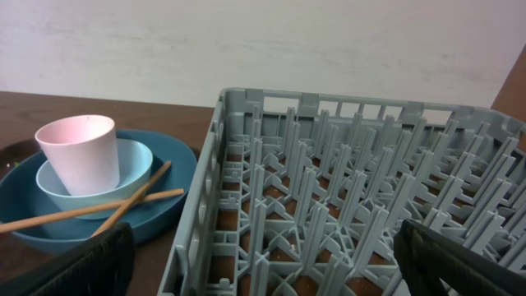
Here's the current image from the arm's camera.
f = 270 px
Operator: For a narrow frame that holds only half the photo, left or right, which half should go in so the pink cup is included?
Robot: left
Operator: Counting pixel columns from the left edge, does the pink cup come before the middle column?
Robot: yes
